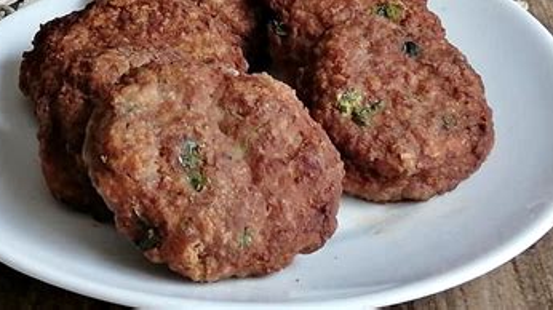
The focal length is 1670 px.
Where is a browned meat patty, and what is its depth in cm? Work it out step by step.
Location: (213, 168)
Edges: (91, 120), (334, 219)
Size in pixels = √((334 - 91)² + (219 - 120)²) = 262 px
Real size ≈ 9.0 cm
Distance from the camera = focal length · real size / size in pixels = 1670 · 9.0 / 262 = 57.4 cm
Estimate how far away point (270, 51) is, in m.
0.668
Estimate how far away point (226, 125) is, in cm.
58.4
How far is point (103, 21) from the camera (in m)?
0.649
